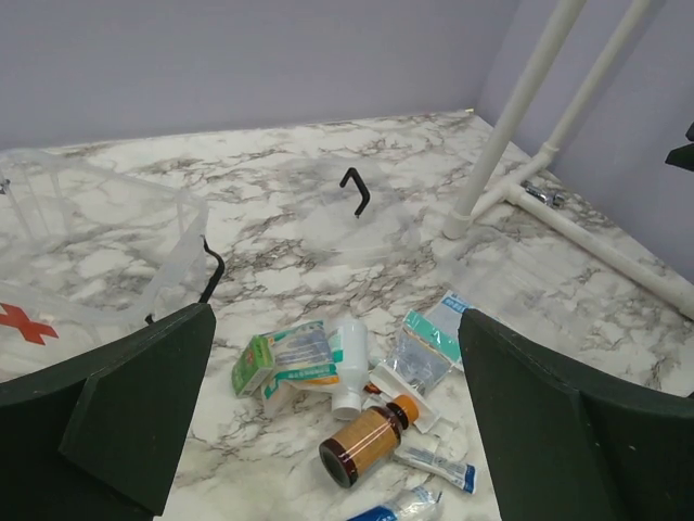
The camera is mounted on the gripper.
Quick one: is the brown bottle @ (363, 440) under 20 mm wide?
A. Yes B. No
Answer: B.
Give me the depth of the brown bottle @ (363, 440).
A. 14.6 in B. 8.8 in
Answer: A.
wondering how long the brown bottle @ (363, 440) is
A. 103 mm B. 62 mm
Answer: A.
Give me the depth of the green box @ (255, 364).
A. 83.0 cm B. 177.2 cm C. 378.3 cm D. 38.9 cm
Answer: D.
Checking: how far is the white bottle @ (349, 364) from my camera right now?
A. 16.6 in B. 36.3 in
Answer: A.
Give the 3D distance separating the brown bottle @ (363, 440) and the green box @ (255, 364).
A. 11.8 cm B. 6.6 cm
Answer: A.
